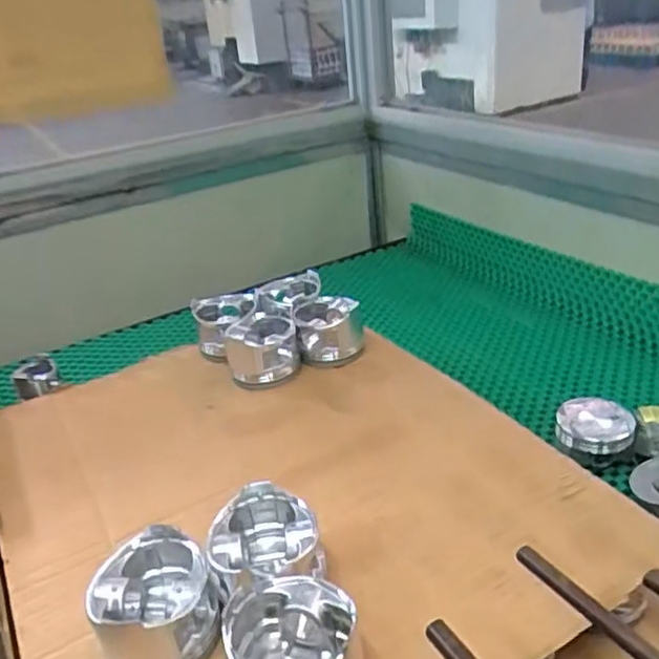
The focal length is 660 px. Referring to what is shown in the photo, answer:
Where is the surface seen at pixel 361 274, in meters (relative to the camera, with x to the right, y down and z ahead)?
(0.061, -0.105, 1.267)

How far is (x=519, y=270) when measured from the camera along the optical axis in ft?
3.805

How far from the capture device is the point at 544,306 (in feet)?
3.631

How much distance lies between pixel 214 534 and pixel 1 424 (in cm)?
37.4

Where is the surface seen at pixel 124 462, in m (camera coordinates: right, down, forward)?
(-0.218, 0.141, 0.707)

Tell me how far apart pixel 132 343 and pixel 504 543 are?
74.4cm

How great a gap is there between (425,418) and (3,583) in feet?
1.359

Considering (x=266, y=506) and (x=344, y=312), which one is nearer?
(x=266, y=506)

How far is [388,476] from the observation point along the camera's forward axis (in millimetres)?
615

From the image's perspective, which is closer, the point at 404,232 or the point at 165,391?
the point at 165,391

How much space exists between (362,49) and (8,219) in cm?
82.7

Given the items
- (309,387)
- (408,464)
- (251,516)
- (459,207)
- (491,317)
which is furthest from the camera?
(459,207)

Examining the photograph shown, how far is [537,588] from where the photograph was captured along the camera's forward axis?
496 millimetres

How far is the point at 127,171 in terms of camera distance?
110.8 centimetres

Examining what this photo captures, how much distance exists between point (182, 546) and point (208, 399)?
0.275m

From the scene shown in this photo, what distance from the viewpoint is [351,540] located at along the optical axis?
1.827ft

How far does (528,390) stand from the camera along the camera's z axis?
2.997 feet

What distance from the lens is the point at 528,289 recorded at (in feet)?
3.754

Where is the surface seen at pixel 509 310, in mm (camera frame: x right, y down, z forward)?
(303, -33, 1119)

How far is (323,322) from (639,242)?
2.368 ft

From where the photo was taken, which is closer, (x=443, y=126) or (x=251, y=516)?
(x=251, y=516)

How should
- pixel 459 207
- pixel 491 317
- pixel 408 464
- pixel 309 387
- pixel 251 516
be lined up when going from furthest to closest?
pixel 459 207
pixel 491 317
pixel 309 387
pixel 408 464
pixel 251 516

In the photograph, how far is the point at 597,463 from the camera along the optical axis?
73.0 centimetres
